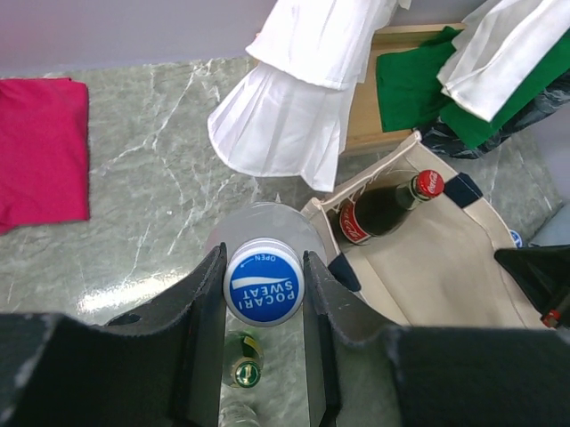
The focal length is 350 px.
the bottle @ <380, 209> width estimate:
4.6cm
